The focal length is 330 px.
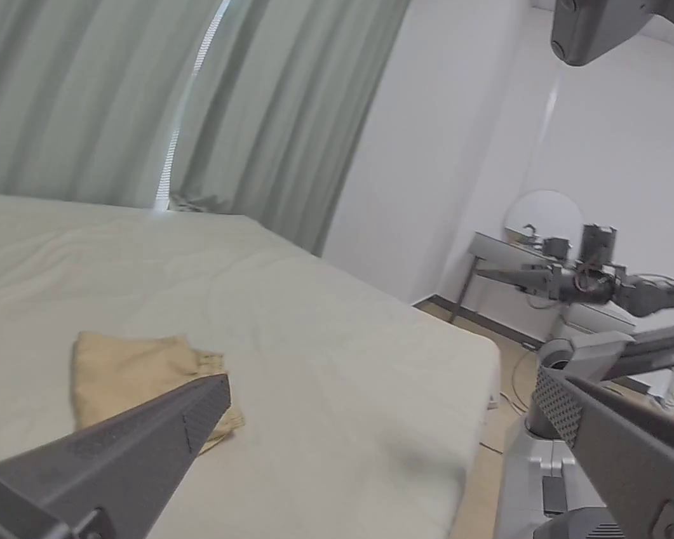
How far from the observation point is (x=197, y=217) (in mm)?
1514

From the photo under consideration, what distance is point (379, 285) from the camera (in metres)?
2.385

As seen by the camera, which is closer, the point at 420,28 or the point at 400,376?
the point at 400,376

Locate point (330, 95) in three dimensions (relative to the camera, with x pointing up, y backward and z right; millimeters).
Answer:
(1105, -1924, -60)

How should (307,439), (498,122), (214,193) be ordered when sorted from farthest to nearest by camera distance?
(498,122), (214,193), (307,439)

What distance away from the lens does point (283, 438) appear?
0.519 m

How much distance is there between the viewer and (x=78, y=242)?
2.695ft

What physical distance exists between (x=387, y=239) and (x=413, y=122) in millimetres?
874

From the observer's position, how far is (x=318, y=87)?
5.888 ft

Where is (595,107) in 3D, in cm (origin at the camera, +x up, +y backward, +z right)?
(129.8, -202.7, 216.4)

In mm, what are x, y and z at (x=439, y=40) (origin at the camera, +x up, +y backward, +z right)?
(1685, -1985, 739)

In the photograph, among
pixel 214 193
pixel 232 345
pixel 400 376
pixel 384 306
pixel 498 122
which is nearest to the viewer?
pixel 232 345

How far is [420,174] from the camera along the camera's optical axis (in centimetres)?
219.0

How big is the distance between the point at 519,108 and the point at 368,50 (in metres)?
1.406

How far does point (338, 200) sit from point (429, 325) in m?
1.501

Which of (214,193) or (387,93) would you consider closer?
(214,193)

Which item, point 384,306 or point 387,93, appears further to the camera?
point 387,93

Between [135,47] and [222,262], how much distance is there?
2.884ft

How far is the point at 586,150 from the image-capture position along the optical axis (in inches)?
83.64

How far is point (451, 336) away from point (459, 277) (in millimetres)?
1582

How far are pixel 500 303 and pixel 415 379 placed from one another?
82.67 inches

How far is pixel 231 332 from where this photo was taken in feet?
2.463

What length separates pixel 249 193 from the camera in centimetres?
187.0
